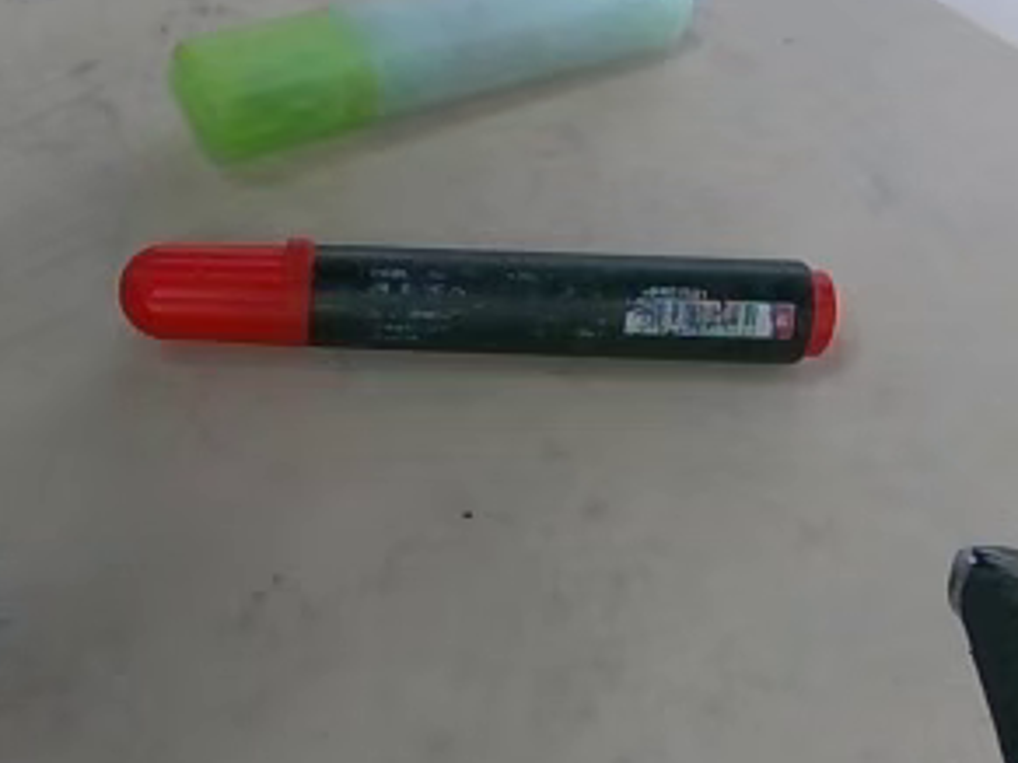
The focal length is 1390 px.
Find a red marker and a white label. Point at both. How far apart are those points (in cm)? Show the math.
Red marker: at (271, 295), depth: about 20.7 cm
White label: at (683, 313), depth: about 20.7 cm
Gap in the image plane: about 6.2 cm
Depth gap = 20.7 - 20.7 = 0.0 cm
Distance = sqrt(gap in the image plane^2 + depth gap^2) = sqrt(6.2^2 + 0.0^2) = 6.2 cm
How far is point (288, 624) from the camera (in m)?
0.19
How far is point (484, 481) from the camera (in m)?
0.20
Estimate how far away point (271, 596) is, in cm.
19.2
